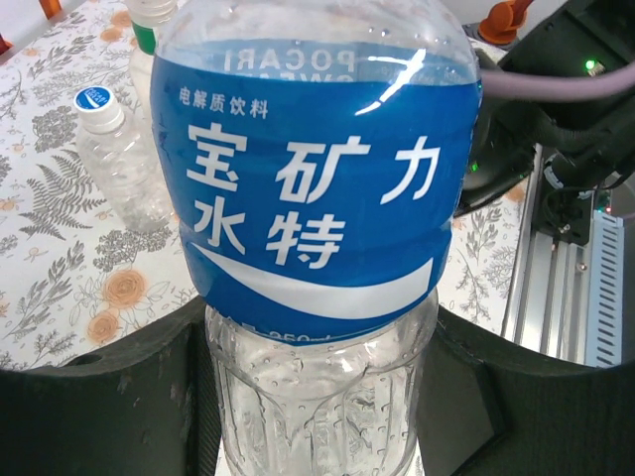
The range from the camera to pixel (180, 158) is 62 millimetres.
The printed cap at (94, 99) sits 293 millimetres from the camera.
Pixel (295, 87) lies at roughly 51 millimetres from the camera.
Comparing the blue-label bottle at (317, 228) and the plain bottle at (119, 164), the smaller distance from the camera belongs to the blue-label bottle.
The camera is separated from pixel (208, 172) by 60 millimetres.
